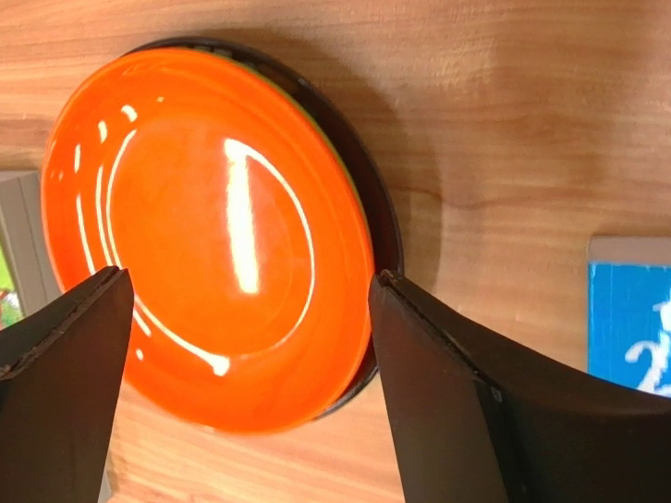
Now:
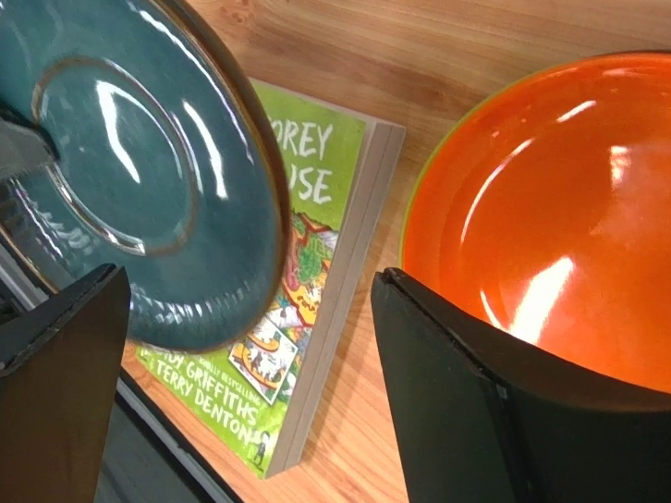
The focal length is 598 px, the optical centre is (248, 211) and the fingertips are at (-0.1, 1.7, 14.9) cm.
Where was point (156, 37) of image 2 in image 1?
out of view
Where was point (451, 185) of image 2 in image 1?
[73, 214]
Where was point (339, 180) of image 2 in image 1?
out of view
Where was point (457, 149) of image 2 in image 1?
[57, 183]
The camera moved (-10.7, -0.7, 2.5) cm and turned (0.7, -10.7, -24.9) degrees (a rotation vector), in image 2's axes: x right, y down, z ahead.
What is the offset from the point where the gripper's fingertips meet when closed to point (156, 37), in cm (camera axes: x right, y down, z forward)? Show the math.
In image 1: out of view, so can't triangulate
Depth by eye ≈ 14.7 cm
Right of the camera = (x − centre x) × depth / focal length = (156 − 248) × 14.7 / 598 = -2.3 cm
Down from the camera = (y − centre y) × depth / focal length = (37 − 211) × 14.7 / 598 = -4.3 cm
From the fingertips = (right, down, depth) − fingertips = (-2.3, -4.3, 14.7) − (-0.1, 1.7, 14.9) = (-2.2, -6.0, -0.2) cm
Between the fingers? no
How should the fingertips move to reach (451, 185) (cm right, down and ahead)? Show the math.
In image 1: (73, 214)
Lens distortion: small
Without the rotation = (73, 214) rotated by (-0.7, 10.7, 24.9) degrees = (199, 173)
Shift in x = 199 − 451 = -252 px
Pixels from centre = 199 − 248 = -49 px
Depth = (focal length × move right − pixels from centre × move ahead) / shift = (598 × (-10.7) − (-49) × 2.5) / (-252) = (-6398.6 − (-122.5)) / (-252) = -6276.1 / (-252) = 24.9 cm
Right of the camera = (x − centre x) × depth / focal length = (451 − 248) × 24.9 / 598 = 8.5 cm
Down from the camera = (y − centre y) × depth / focal length = (185 − 211) × 24.9 / 598 = -1.1 cm
From the fingertips = (right, down, depth) − fingertips = (8.5, -1.1, 24.9) − (-0.1, 1.7, 14.9) = (8.6, -2.8, 10.0) cm
Between the fingers? no
